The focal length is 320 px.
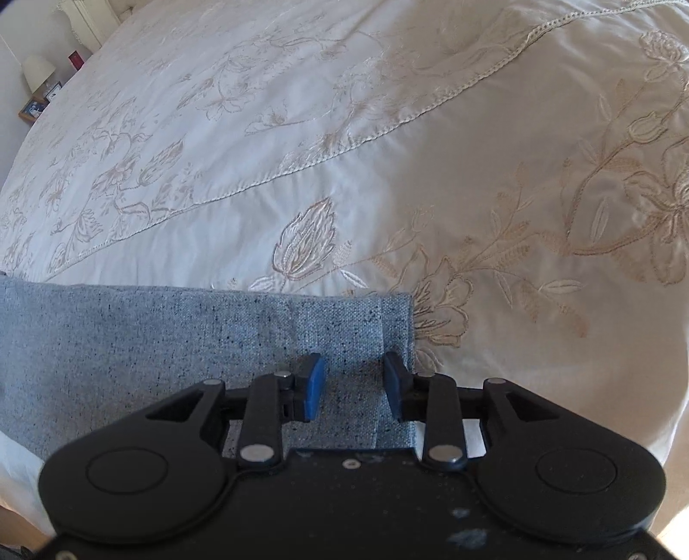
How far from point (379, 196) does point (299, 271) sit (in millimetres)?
70

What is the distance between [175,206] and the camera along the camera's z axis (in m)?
0.241

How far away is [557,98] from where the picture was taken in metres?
0.144

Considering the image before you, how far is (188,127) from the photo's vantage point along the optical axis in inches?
11.50

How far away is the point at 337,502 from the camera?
46 millimetres

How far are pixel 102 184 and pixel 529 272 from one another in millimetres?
440

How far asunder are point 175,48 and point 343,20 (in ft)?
1.327

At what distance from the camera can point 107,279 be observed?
0.225 m

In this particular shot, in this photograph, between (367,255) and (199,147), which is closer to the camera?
(367,255)

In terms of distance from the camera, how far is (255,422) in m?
0.069

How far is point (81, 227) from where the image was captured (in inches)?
10.48

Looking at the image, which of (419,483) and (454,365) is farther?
(454,365)

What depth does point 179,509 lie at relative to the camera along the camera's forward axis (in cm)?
3.8

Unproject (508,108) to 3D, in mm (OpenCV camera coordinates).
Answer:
(106, -124, 175)

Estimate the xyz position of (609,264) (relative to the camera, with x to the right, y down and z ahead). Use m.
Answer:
(0.119, -0.012, 0.114)

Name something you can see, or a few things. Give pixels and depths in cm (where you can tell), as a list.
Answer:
- pants (151, 336)
- stitched hem (396, 319): 14.3 cm
- bedspread (302, 151): 23.3 cm

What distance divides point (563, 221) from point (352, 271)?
12.1 cm

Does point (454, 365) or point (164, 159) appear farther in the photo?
point (164, 159)
